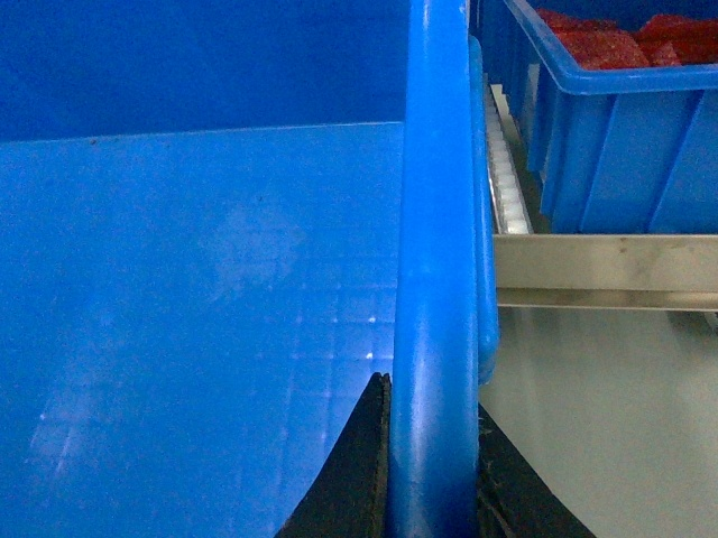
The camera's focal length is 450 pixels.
Question: Looking at this photo, what's the depth of the surface at (539,291)?
[A] 5.383 metres
[B] 2.451 metres
[C] 1.116 metres
[D] 0.508 metres
Answer: D

Question: Tell me the distance from the viewpoint to the surface at (274,409).
[A] 0.237 metres
[B] 0.742 metres
[C] 0.419 metres
Answer: A

Question: hey which is further back, the surface at (173,428) or the surface at (92,252)
[A] the surface at (173,428)
[B] the surface at (92,252)
Answer: B

Question: What is the true 3D distance from the surface at (274,409) to the surface at (92,252)?
[A] 0.174 metres
[B] 0.263 metres
Answer: A

Question: The surface at (265,100) — depth?
[A] 0.177 metres
[B] 0.283 metres
Answer: B

